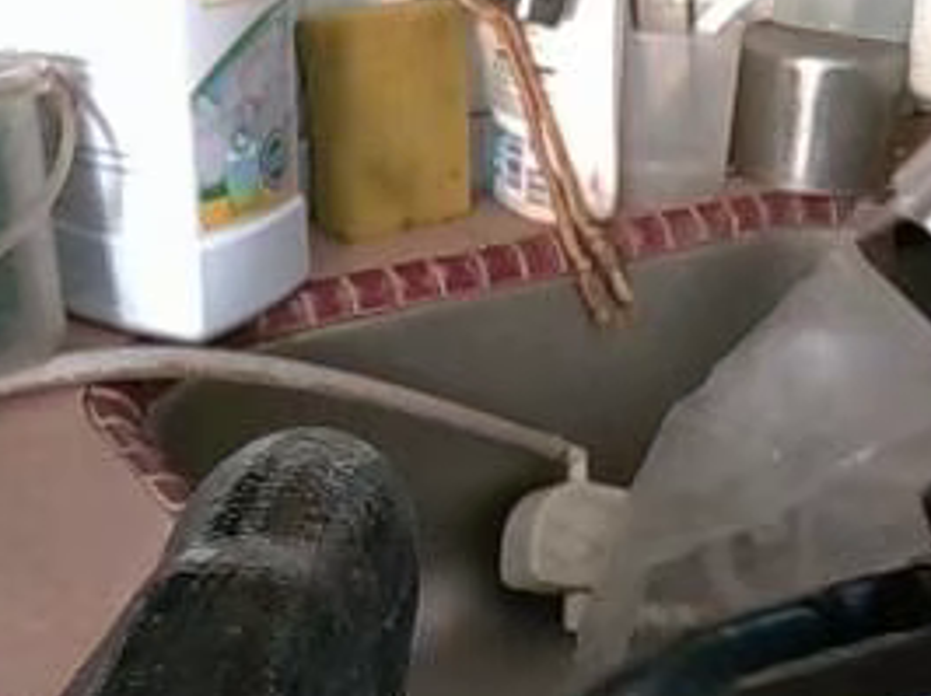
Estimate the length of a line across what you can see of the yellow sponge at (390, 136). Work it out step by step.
True size ≈ 8.9 cm
Edges: (379, 8), (399, 227)
Size in the image = sqrt((399 - 379)^2 + (227 - 8)^2) = 220 px
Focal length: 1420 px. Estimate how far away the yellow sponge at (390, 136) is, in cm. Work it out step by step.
Distance from the camera = focal length * true size / size in the image = 1420 * 8.9 / 220 = 57.4 cm
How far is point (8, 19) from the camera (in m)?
0.50
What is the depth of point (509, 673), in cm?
59.1
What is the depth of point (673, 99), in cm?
63.2
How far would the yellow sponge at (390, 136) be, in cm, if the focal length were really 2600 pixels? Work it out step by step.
Distance from the camera = focal length * true size / size in the image = 2600 * 8.9 / 220 = 105.2 cm
